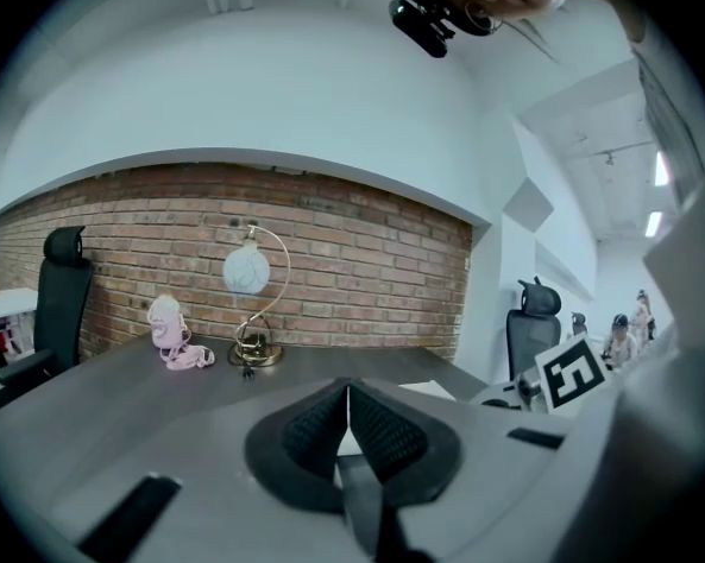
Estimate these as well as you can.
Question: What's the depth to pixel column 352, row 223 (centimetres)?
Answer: 71.1

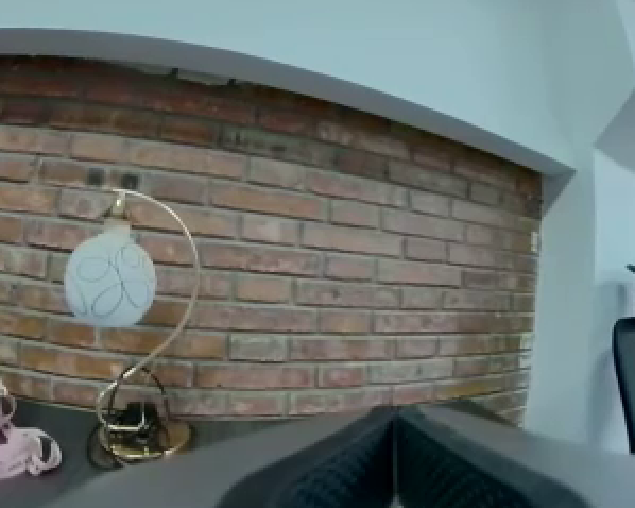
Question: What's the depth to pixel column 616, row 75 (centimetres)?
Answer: 55.7

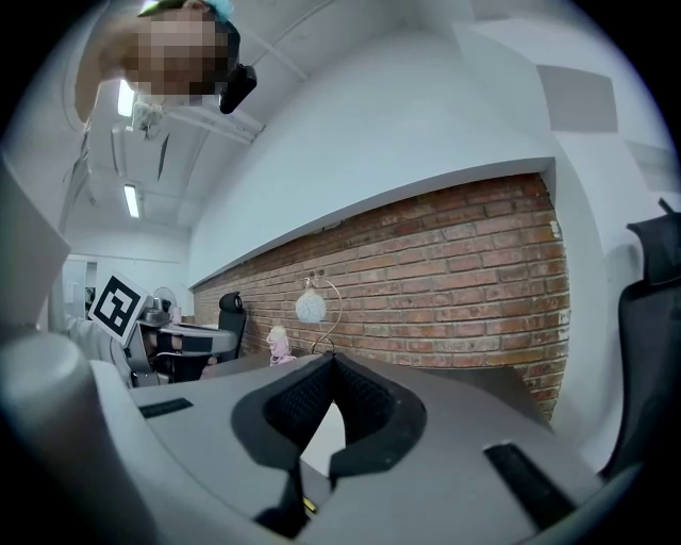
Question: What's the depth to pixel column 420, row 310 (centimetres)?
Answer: 56.9

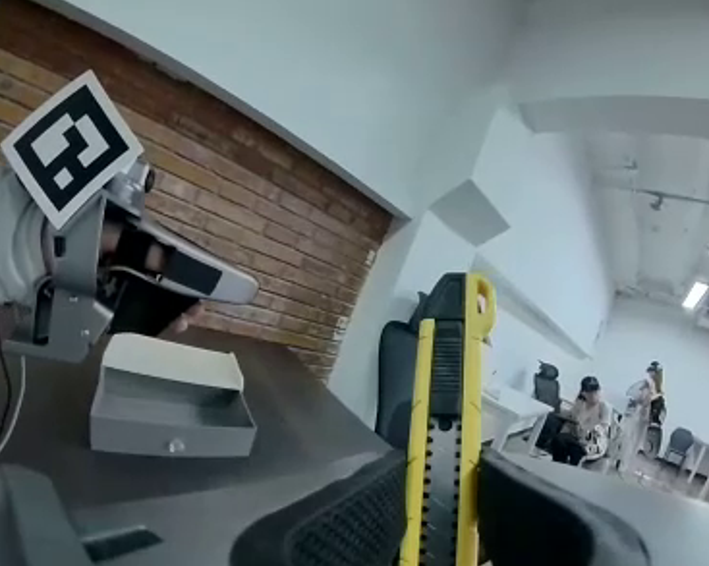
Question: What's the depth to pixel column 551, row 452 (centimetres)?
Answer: 188.2

